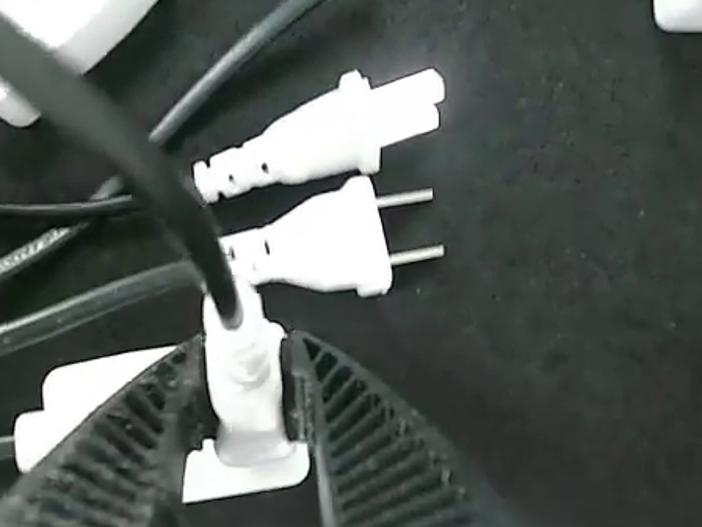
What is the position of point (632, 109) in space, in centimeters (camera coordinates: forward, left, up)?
(16.0, -6.1, 3.3)

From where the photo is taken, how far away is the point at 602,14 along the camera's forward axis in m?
0.16

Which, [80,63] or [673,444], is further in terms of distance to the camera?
[673,444]

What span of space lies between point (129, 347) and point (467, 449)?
0.244 ft

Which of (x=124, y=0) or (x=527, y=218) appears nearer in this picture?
(x=124, y=0)

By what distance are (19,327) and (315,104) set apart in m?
0.07

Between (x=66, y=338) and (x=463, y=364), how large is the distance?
3.28 inches

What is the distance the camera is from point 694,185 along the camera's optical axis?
16.1 centimetres

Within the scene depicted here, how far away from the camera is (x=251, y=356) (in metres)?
0.12

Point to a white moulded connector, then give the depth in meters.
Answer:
[331,134], 0.137 meters

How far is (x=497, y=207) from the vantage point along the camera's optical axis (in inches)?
6.12

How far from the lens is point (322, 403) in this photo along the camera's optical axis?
113 millimetres

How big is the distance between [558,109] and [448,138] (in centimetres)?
2.5

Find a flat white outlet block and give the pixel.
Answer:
[88,397]

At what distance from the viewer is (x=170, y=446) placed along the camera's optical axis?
0.334 ft

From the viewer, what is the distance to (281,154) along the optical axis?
0.14 m

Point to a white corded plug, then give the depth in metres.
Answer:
[245,383], 0.120 metres

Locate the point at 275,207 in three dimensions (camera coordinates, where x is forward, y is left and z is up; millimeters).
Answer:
(149, 16, 12)

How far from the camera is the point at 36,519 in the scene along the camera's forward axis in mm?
84
